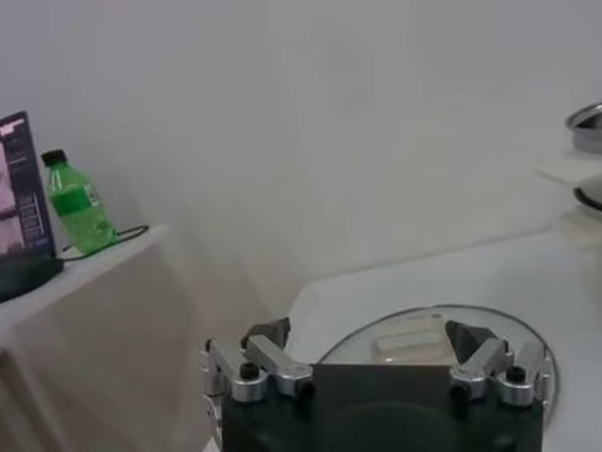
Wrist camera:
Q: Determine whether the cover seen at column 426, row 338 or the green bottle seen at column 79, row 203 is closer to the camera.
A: The cover
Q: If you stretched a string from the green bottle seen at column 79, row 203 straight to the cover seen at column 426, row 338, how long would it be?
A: 56.7 cm
